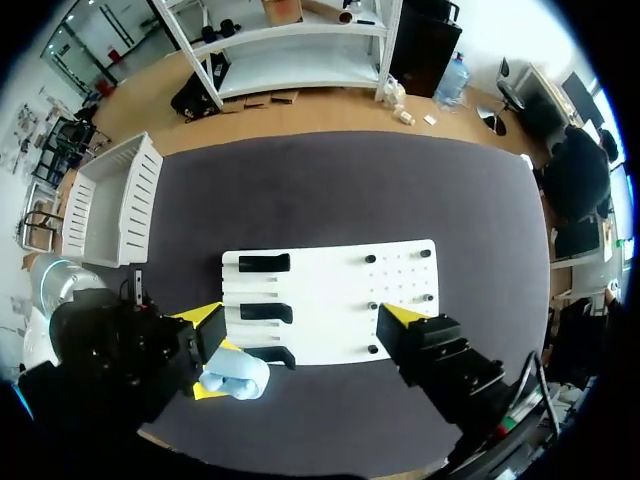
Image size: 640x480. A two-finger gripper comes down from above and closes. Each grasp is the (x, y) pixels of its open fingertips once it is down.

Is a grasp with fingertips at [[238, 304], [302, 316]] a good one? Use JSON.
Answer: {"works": true}

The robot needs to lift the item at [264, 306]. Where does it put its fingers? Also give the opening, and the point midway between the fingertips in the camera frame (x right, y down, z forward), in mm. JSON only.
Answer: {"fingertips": [[268, 294], [270, 326]], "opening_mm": 42, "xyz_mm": [-48, 97, 251]}

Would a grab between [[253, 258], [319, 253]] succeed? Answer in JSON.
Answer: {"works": false, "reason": "finger_hits_object"}

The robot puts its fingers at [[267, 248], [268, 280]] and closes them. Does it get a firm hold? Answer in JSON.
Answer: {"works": true}

